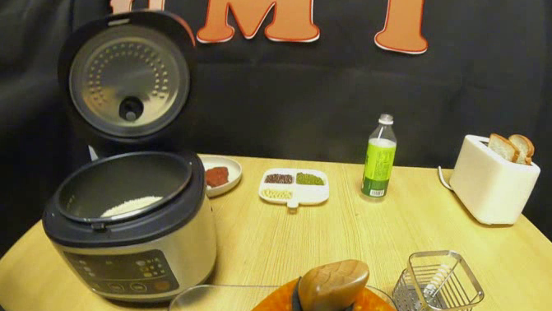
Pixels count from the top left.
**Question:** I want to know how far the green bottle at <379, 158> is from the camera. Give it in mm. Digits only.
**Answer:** 524

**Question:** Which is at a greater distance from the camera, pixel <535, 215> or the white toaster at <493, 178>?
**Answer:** pixel <535, 215>

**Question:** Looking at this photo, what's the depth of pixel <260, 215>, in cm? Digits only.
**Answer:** 52.4

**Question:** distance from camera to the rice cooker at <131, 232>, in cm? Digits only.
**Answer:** 23.5

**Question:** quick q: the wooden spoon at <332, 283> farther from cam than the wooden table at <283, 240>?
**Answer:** No

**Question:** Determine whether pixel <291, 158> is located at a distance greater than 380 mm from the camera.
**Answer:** Yes

